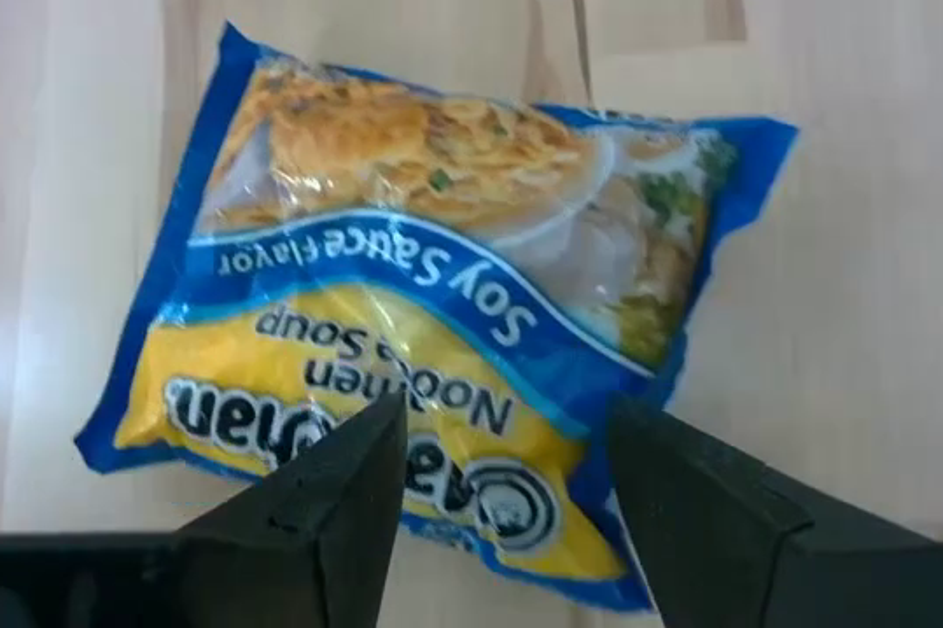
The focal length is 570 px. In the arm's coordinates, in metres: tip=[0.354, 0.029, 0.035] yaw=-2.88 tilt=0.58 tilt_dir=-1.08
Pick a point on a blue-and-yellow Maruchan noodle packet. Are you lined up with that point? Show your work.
Blue-and-yellow Maruchan noodle packet: pixel (429, 244)
Where the gripper would land: (510, 418)
Gap right in the picture ≈ -0.015 m
Gap up in the picture ≈ 0.036 m
Picture right, in the arm's axes = (cos(yaw), sin(yaw)) = (cos(-2.88), sin(-2.88)) = (-0.966, -0.259)
Picture up, in the arm's axes = (-sin(yaw), cos(yaw)) = (0.259, -0.966)
Move = gap right × picture right + gap up × picture up = -0.015 × (-0.966, -0.259) + 0.036 × (0.259, -0.966) = (0.024, -0.031) m
Goal = tip + move = (0.354, 0.029) + (0.024, -0.031) = (0.378, -0.002) m
Distance to move = √(0.024² + (-0.031)²) = 0.039 m
Lined up (within 0.02 m)? 0.039 ≥ 0.02, so no
